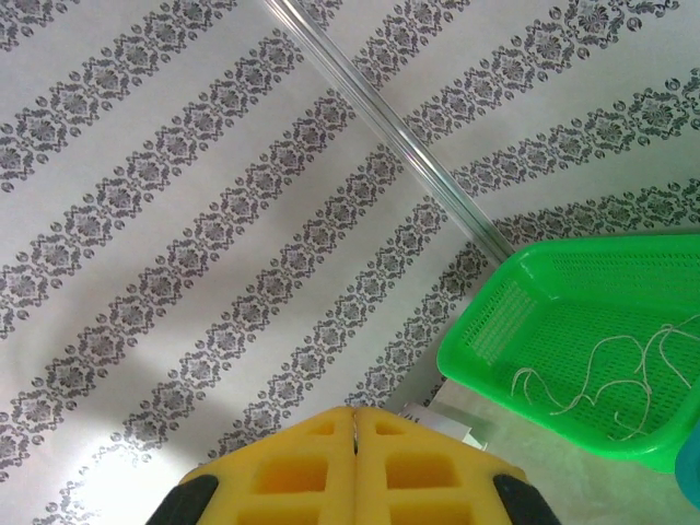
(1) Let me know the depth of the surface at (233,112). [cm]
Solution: Roughly 71.3 cm.
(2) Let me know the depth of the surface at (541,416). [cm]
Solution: Roughly 44.3 cm.
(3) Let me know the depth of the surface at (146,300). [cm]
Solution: Roughly 65.7 cm.
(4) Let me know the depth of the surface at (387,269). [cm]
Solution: Roughly 81.3 cm.
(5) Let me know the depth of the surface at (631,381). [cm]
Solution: Roughly 49.4 cm.
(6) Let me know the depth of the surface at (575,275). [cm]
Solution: Roughly 64.1 cm.
